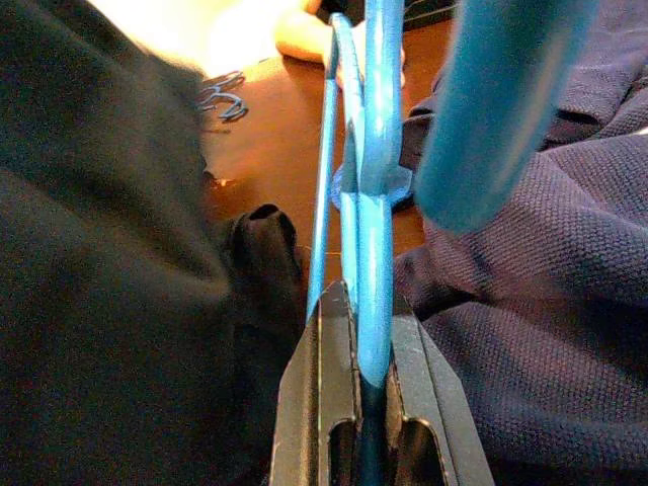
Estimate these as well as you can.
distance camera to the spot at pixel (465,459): 6 centimeters.
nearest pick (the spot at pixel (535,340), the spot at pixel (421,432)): The spot at pixel (421,432).
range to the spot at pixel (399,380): 7 centimeters.
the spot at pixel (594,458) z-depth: 10 centimeters.
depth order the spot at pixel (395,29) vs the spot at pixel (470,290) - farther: The spot at pixel (470,290).
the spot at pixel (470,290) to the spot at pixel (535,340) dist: 3 centimeters.
